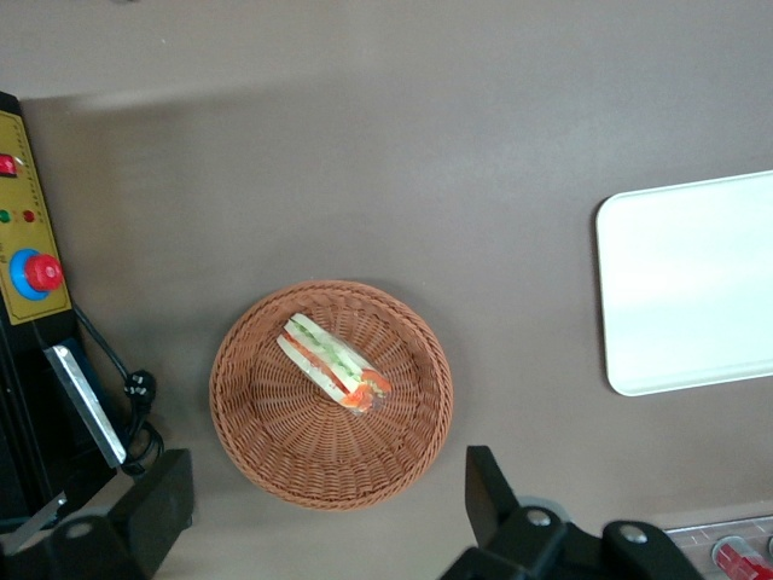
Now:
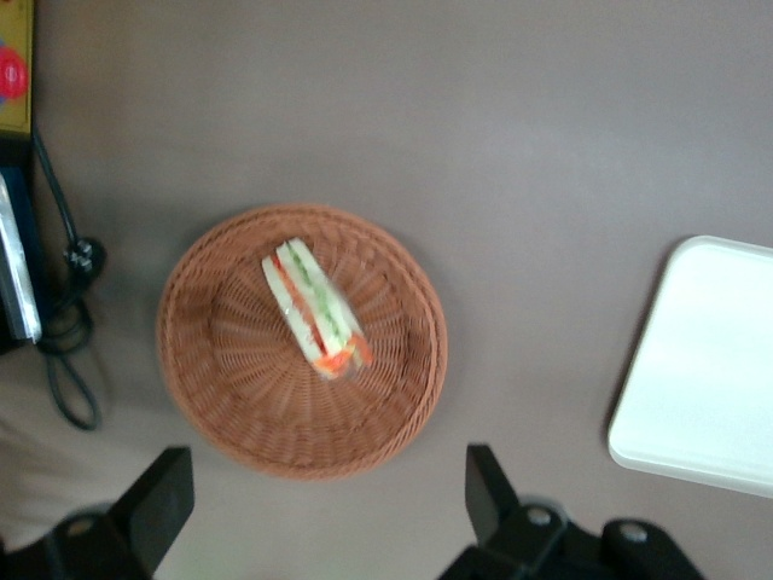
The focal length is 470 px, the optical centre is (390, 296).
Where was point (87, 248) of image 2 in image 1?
[140, 379]
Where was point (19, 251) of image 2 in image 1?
[95, 400]
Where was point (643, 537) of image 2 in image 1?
on the gripper
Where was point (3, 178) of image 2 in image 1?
[66, 348]
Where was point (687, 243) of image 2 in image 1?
[606, 204]
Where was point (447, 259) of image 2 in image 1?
[420, 285]
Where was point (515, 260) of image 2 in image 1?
[473, 266]
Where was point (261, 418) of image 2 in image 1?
[321, 466]
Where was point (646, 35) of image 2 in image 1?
[503, 64]
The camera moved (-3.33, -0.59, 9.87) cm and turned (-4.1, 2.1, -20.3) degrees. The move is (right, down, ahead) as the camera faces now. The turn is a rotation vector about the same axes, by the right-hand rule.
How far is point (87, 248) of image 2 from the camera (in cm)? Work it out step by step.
In image 1: (140, 379)
Lens distortion: small
Without the rotation = (140, 379) rotated by (4.1, -2.1, 20.3) degrees = (111, 251)
Disparity in x = 111 - 87 = 24 px
Pixels from centre = 111 - 390 = -279 px
Depth = (focal length × move right - pixels from centre × move ahead) / disparity = (470 × (-3.33) - (-279) × 9.87) / 24 = (-1565.1 - (-2753.73)) / 24 = 1188.63 / 24 = 49.5 cm
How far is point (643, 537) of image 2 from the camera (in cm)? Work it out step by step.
In image 1: it moves with the camera, so can't triangulate
Depth ≈ 9.4 cm
